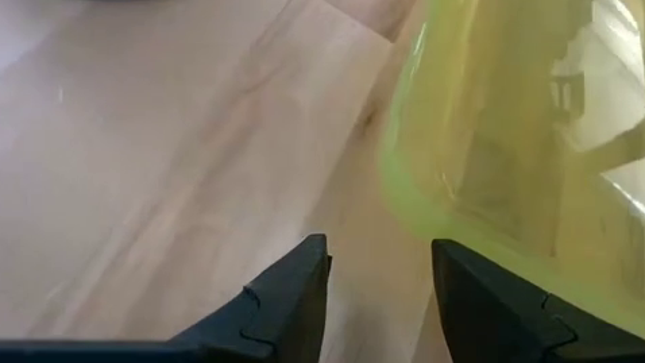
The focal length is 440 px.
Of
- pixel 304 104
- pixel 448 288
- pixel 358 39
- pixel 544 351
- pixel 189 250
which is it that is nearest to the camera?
pixel 544 351

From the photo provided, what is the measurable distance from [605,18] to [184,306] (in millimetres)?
281

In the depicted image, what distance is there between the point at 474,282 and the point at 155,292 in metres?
0.075

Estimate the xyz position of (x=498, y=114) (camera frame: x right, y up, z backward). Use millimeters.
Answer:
(74, 28, -179)

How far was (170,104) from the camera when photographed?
13.4cm

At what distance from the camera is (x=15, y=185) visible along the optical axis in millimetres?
110

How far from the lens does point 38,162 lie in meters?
0.114

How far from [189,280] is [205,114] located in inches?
2.02

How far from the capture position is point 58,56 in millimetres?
129

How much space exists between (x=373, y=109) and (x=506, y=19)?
0.110m

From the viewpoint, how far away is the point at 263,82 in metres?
0.149

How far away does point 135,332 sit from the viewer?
104mm

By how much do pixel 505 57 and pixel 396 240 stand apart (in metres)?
0.118

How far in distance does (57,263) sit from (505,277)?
0.099 m

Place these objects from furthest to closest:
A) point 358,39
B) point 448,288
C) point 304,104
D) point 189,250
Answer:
point 358,39 → point 304,104 → point 189,250 → point 448,288

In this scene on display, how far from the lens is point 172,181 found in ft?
0.404

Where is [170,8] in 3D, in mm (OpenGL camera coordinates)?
(-51, 58, -150)

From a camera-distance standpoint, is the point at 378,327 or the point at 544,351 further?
the point at 378,327

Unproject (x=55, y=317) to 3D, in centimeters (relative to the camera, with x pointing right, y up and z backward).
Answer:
(-5.9, -3.0, -10.0)

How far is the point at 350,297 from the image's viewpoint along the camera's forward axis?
0.124m

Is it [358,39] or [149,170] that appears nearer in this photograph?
[149,170]

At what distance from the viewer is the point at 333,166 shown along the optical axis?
5.58 inches

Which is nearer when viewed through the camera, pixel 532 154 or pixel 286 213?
pixel 286 213
